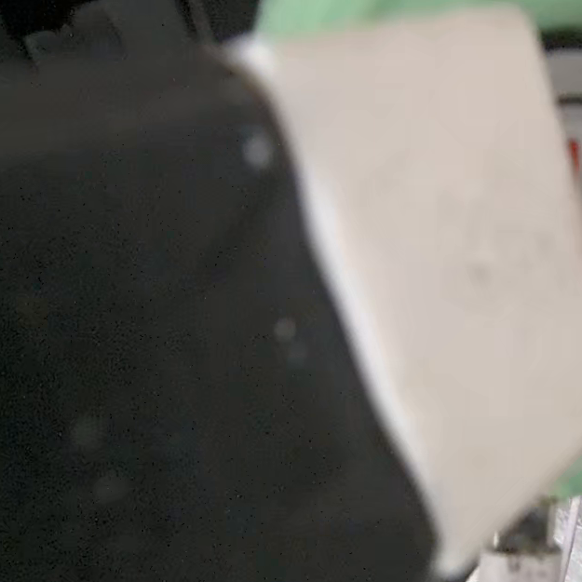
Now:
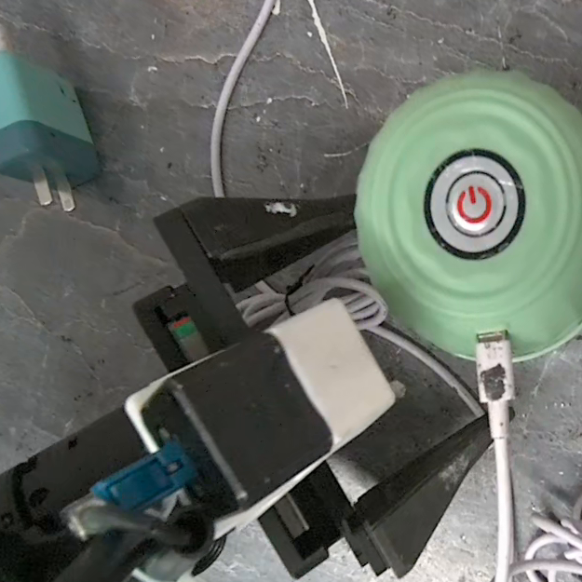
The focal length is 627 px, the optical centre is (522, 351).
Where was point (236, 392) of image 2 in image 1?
moved
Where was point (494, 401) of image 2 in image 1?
moved
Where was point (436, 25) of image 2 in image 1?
out of view
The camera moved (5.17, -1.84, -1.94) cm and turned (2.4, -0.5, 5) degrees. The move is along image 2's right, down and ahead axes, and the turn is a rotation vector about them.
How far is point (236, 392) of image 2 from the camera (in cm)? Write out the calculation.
Same point in image 1: it moved, so can't triangulate
Depth by eye ≈ 14.9 cm
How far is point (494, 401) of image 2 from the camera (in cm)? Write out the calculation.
Same point in image 1: it moved, so can't triangulate
Depth by eye ≈ 18.1 cm
